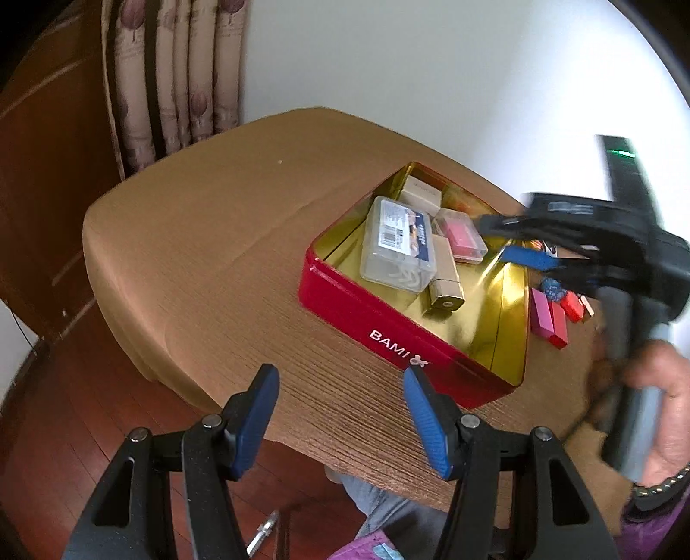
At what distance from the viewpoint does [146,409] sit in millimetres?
618

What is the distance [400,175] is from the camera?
0.299 meters

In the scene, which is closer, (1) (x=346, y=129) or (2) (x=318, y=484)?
(1) (x=346, y=129)

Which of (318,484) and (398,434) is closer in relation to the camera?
(398,434)

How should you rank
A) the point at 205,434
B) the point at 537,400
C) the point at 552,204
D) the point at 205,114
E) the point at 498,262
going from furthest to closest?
the point at 205,114 → the point at 498,262 → the point at 537,400 → the point at 552,204 → the point at 205,434

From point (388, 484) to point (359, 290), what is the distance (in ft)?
0.472

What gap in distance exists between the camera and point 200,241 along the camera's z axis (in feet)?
0.803

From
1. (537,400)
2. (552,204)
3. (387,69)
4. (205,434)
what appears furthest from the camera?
(387,69)

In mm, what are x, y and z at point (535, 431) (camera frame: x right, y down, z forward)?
(64, 45, 61)

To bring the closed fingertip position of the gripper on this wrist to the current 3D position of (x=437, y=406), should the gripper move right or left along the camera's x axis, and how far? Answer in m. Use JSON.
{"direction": "right", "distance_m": 0.034}

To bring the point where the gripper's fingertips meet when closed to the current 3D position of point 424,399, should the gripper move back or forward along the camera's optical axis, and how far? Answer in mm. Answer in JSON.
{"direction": "back", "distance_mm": 42}

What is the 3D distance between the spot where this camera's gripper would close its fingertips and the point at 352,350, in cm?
8.2

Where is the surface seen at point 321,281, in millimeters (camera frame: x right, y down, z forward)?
(-13, -8, 188)

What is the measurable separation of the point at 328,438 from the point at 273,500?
648 millimetres

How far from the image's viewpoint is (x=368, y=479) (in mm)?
155

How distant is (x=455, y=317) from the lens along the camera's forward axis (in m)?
0.249

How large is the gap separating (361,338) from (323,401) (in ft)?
0.191

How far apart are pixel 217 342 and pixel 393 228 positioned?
185mm

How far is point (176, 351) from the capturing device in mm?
181

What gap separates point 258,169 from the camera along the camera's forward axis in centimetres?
33.4

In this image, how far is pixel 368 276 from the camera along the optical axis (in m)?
0.239

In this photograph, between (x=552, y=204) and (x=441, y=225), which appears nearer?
(x=552, y=204)

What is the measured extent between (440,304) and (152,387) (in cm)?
86.9

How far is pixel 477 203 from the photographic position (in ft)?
1.009

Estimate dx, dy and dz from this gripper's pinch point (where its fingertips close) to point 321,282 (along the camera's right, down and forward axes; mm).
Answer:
(-14, -43, 59)

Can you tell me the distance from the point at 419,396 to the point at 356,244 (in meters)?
0.202

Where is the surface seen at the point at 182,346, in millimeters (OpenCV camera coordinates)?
(-127, 43, 184)
